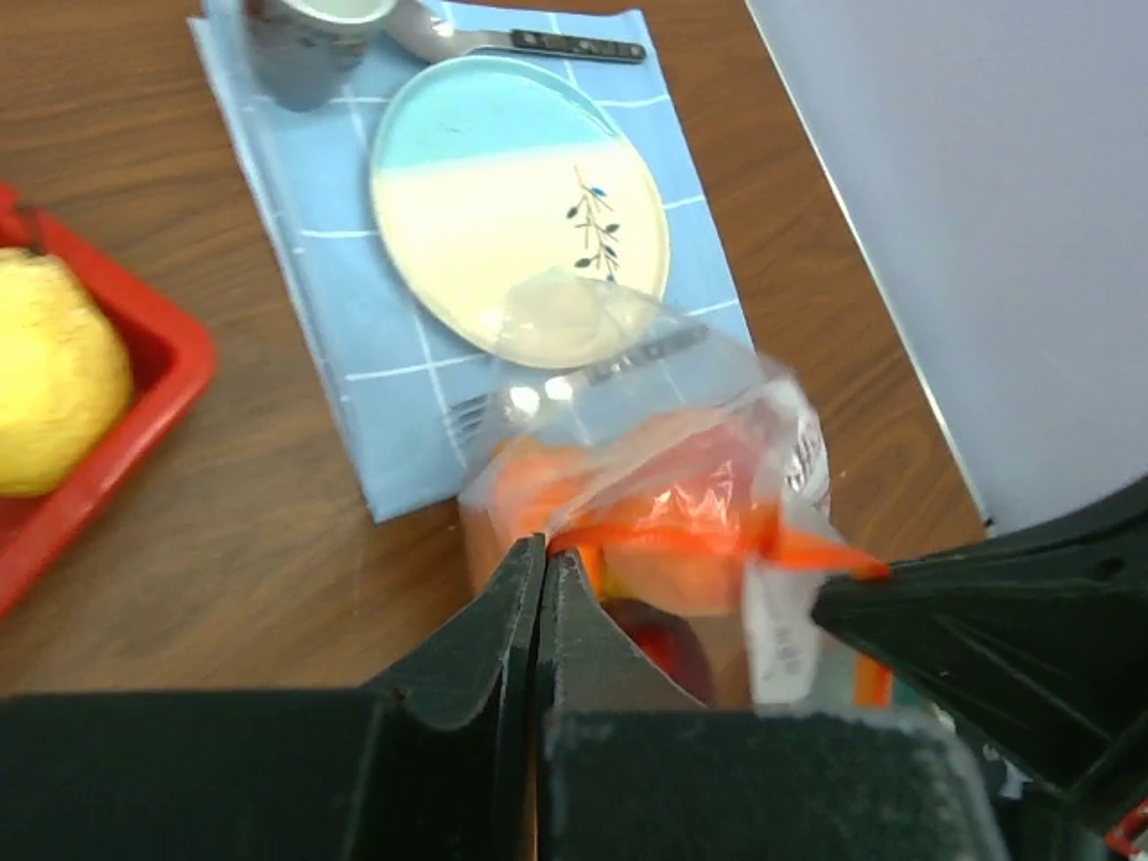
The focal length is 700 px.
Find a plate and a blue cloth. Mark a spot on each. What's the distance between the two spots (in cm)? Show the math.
Plate: pixel (521, 207), depth ≈ 44.6 cm
Blue cloth: pixel (323, 271), depth ≈ 37.9 cm
Difference in the image plane ≈ 11.6 cm
Depth difference = 44.6 - 37.9 = 6.7 cm
Total distance = √(difference in the image plane² + depth difference²) = √(11.6² + 6.7²) = 13.4 cm
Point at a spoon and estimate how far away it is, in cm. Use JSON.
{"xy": [521, 36], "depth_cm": 46.7}
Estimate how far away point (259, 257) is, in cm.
36.7
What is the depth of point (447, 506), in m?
0.396
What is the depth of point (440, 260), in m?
0.410
